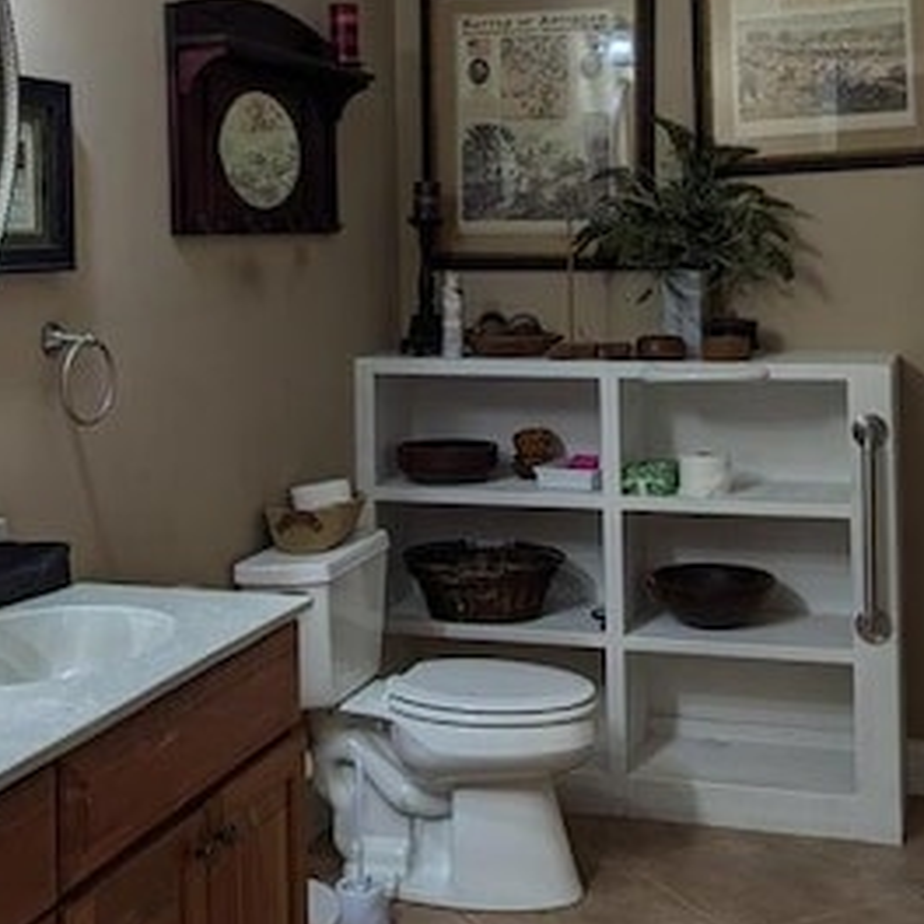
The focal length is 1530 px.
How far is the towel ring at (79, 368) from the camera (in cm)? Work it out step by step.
Endpoints: (57, 322), (94, 427)
Real size ≈ 18.6 cm
Apparent size = √((94 − 57)² + (427 − 322)²) = 111 px
Distance = focal length × real size / apparent size = 1530 × 18.6 / 111 = 256.4 cm
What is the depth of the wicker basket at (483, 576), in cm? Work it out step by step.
Endpoints: (403, 560), (563, 566)
Real size ≈ 38.7 cm
Apparent size = √((563 − 403)² + (566 − 560)²) = 160 px
Distance = focal length × real size / apparent size = 1530 × 38.7 / 160 = 370.1 cm
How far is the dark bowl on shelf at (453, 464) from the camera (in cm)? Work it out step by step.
Endpoints: (394, 462), (500, 460)
Real size ≈ 26.0 cm
Apparent size = √((500 − 394)² + (462 − 460)²) = 106 px
Distance = focal length × real size / apparent size = 1530 × 26.0 / 106 = 375.3 cm
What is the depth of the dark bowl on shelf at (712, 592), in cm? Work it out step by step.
Endpoints: (648, 586), (775, 586)
Real size ≈ 29.9 cm
Apparent size = 775 − 648 = 127 px
Distance = focal length × real size / apparent size = 1530 × 29.9 / 127 = 360.2 cm
